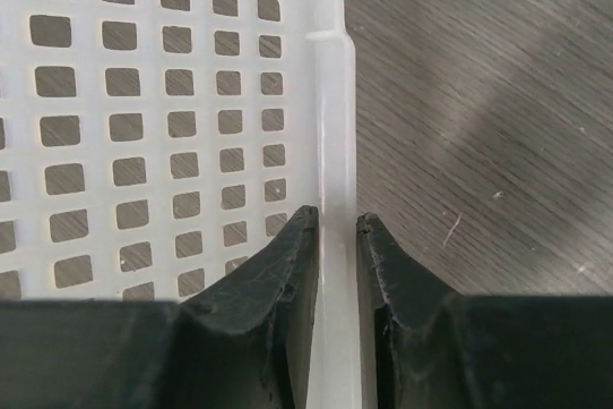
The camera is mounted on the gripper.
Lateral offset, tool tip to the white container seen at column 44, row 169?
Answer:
For the white container seen at column 44, row 169: 7.9 centimetres to the left.
